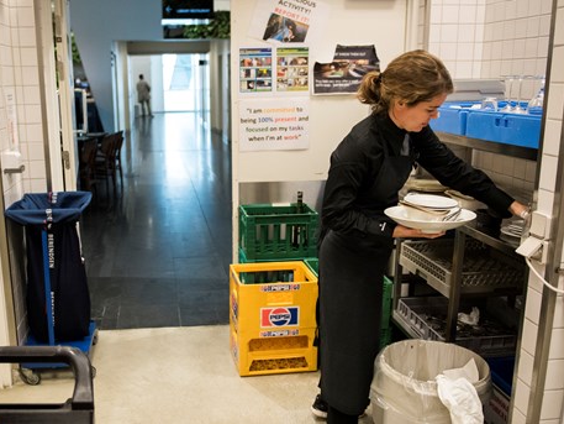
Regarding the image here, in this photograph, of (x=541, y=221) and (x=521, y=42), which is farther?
(x=521, y=42)

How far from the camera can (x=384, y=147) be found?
217cm

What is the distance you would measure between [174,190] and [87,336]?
5199mm

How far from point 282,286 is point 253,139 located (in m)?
0.96

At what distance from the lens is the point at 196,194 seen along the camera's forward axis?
8113mm

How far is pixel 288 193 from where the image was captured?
3.74 m

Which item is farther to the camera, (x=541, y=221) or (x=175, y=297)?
(x=175, y=297)

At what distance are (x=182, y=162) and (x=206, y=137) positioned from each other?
4579mm

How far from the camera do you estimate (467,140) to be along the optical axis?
2.67 metres

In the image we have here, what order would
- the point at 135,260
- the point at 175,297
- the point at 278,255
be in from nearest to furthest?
the point at 278,255, the point at 175,297, the point at 135,260

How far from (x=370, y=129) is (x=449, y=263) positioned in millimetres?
1068

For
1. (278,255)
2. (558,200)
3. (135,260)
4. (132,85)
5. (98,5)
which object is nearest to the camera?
(558,200)

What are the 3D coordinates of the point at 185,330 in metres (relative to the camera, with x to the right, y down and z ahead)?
(-0.62, 0.76, 3.79)

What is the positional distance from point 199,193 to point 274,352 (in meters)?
5.18

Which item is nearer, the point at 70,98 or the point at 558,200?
the point at 558,200

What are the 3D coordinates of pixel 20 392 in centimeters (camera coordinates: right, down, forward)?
(-136, 93, 301)

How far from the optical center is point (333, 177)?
2154 millimetres

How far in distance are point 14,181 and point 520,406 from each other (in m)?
2.65

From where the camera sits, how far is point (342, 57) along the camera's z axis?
142 inches

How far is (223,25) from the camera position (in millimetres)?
11215

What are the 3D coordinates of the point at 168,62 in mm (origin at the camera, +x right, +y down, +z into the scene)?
(-5056, -6647, 26158)

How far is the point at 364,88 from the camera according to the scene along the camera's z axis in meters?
2.25

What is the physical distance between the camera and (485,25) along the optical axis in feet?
11.0
